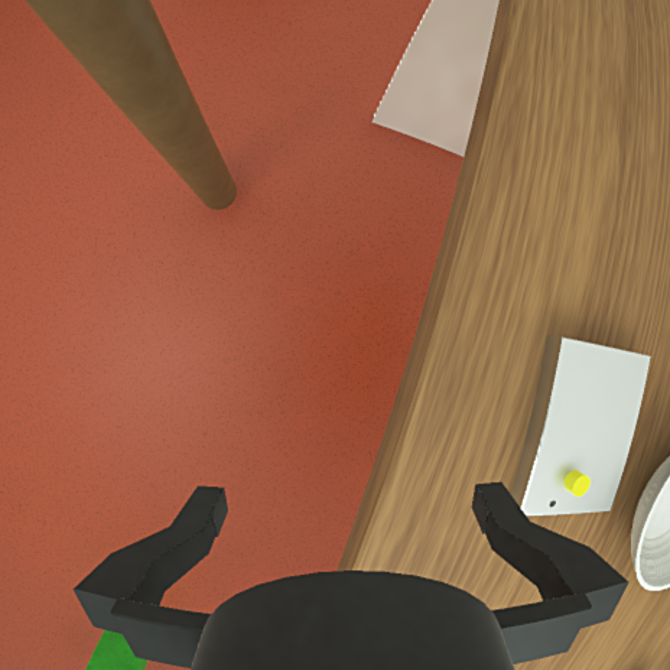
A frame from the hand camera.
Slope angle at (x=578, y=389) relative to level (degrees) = 0
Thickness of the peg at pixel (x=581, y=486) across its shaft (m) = 0.012
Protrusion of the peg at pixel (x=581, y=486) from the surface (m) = 0.009
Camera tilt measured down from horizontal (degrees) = 82
